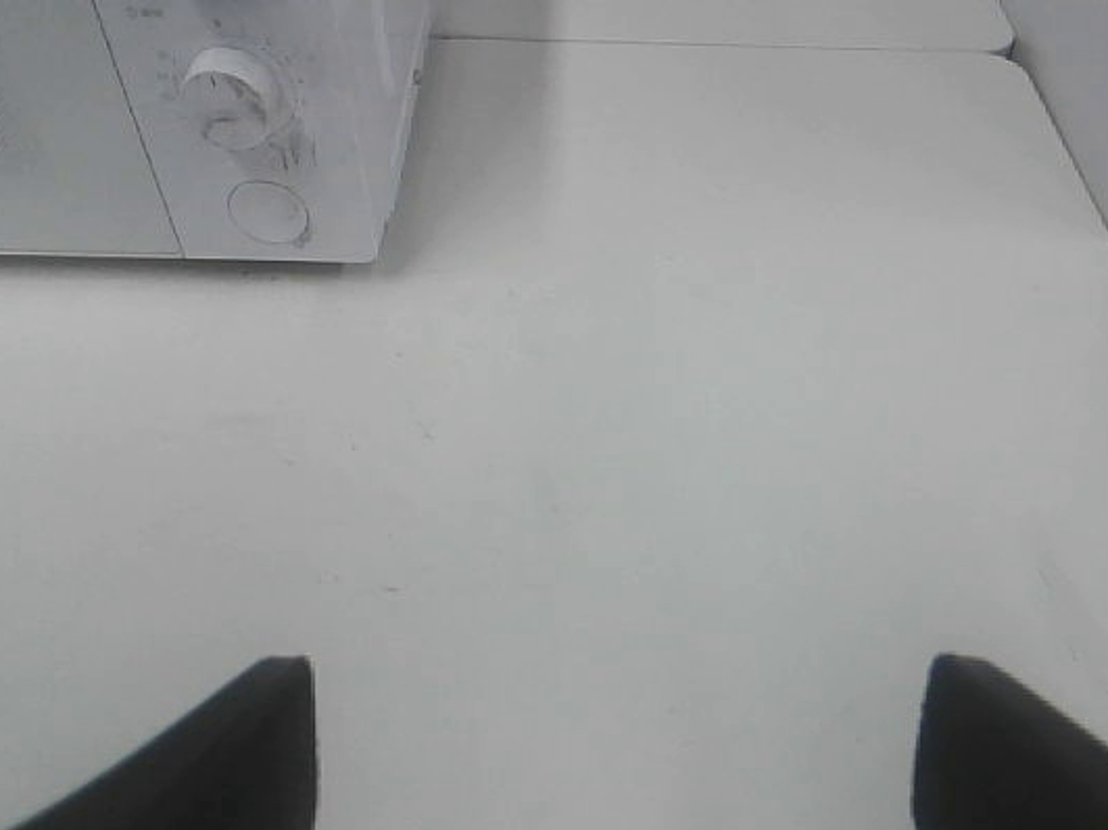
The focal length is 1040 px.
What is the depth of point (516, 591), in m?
0.41
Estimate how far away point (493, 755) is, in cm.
36.9
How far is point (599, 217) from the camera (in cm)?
56.8
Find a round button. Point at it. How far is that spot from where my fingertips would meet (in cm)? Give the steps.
Where the fingertips would meet: at (622, 730), depth ≈ 12.0 cm
Round button: at (268, 209), depth ≈ 48.5 cm
Ahead = object depth - fingertip depth = 48.5 - 12.0 = 36.5 cm
Right of the fingertips ≈ -16.4 cm
Down from the fingertips ≈ -14.7 cm
Straight-line distance = √(ahead² + right² + down²) = √(36.5² + (-16.4)² + (-14.7)²) = 42.6 cm
